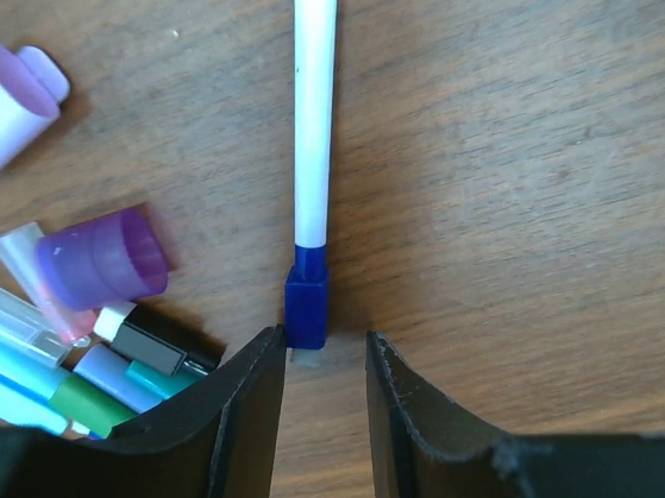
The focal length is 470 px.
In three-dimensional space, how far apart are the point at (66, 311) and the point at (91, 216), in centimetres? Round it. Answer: 3 cm
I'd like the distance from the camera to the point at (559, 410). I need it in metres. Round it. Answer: 0.16 m
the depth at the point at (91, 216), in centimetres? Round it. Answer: 15 cm
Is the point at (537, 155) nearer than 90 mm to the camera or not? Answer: No
